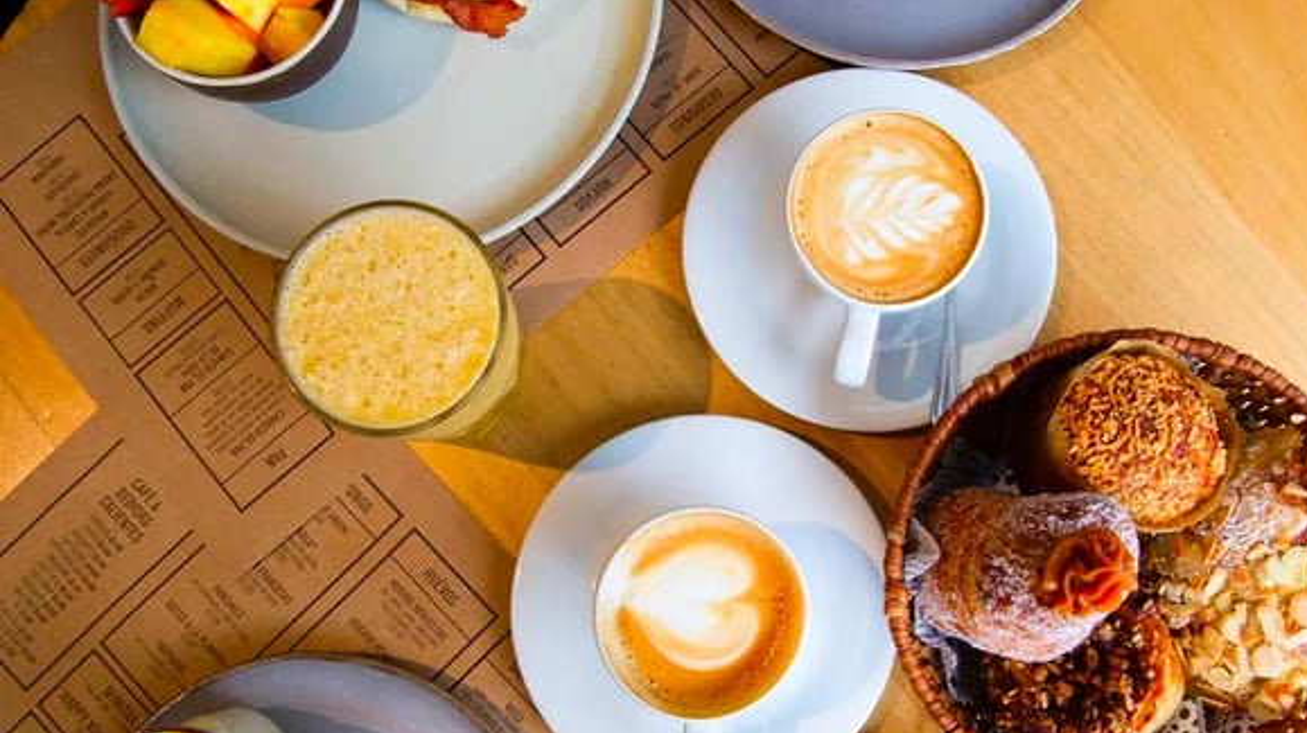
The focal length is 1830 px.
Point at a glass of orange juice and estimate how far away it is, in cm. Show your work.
Location: (396, 323)
Edges: (296, 246), (500, 402)
Apparent size = sqrt((500 - 296)**2 + (402 - 246)**2) = 257 px
Real size ~ 9.8 cm
Distance from the camera = focal length * real size / apparent size = 1830 * 9.8 / 257 = 69.8 cm
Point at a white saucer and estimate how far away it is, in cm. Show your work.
Location: (755, 492)
Edges: (520, 555), (890, 650)
Apparent size = sqrt((890 - 520)**2 + (650 - 555)**2) = 382 px
Real size ~ 15.3 cm
Distance from the camera = focal length * real size / apparent size = 1830 * 15.3 / 382 = 73.3 cm
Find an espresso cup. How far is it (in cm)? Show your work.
Location: (883, 222)
Edges: (854, 386), (904, 111)
Apparent size = sqrt((904 - 854)**2 + (386 - 111)**2) = 280 px
Real size ~ 11.0 cm
Distance from the camera = focal length * real size / apparent size = 1830 * 11.0 / 280 = 71.9 cm
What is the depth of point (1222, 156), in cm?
77.3
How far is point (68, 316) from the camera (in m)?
0.75
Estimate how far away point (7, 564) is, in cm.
74.6
